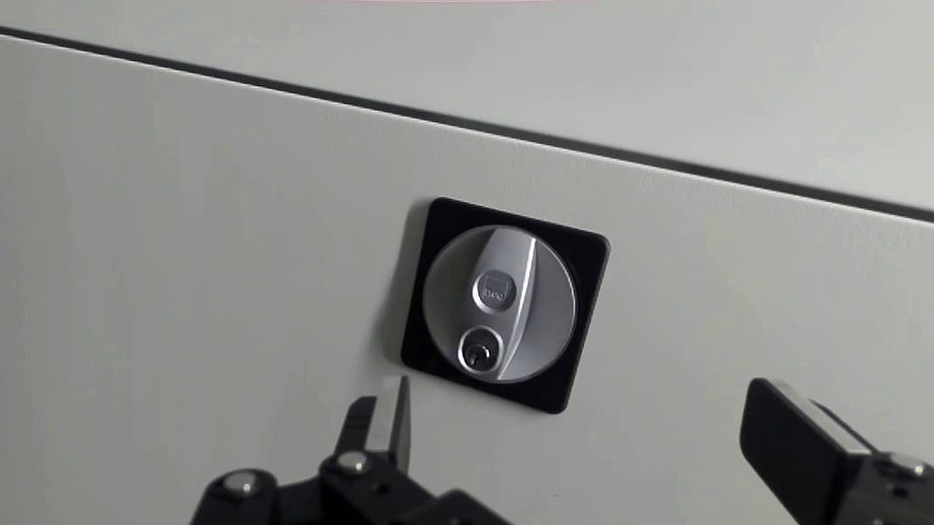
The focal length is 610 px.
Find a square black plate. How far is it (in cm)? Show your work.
Location: (456, 216)
Edges: (415, 280), (588, 327)
Size in the image = √((588 - 415)² + (327 - 280)²) = 179 px
Physical size ≈ 8.6 cm
Distance from the camera = focal length × physical size / size in the image = 610 × 8.6 / 179 = 29.3 cm
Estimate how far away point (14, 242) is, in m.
0.39
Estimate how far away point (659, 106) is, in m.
0.28
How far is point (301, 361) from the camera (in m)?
0.34
